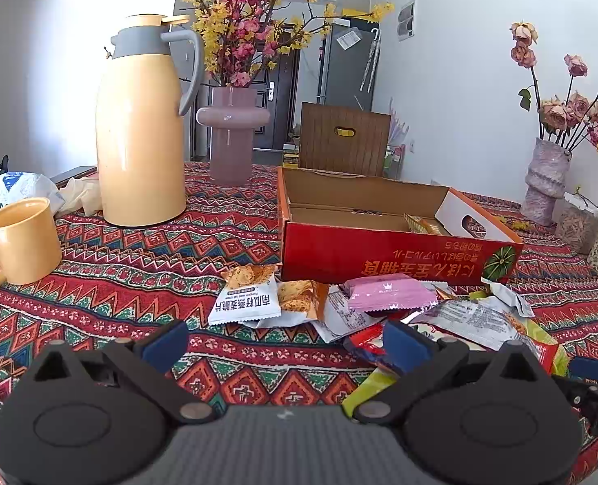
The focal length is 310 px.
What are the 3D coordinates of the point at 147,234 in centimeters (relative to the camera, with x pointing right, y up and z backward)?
(-21.0, 1.2, -38.6)

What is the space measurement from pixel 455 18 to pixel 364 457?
1.98 meters

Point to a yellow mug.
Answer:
(21, 240)

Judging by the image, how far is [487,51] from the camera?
101.6 centimetres

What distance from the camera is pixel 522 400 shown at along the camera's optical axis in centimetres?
5.2

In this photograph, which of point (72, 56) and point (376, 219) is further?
point (72, 56)

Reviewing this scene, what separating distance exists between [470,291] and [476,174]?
1150 millimetres

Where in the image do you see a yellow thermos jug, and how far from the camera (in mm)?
(143, 138), 352 mm

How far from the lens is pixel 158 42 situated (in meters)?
0.32

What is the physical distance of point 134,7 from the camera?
1877 mm

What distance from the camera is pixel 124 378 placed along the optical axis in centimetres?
6.7

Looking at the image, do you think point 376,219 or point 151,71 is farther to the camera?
point 376,219

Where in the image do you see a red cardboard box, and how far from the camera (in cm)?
(372, 256), 31.5 cm

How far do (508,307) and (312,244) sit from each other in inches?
9.37

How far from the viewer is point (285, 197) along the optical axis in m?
0.36

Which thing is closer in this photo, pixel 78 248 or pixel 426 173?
pixel 78 248

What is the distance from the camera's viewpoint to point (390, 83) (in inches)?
93.50

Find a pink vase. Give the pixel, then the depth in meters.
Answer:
(231, 138), 0.564 meters

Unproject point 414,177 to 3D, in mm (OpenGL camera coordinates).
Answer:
(781, 439, -1926)

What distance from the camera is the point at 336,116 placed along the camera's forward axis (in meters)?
1.25

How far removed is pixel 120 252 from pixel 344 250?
27.1 cm
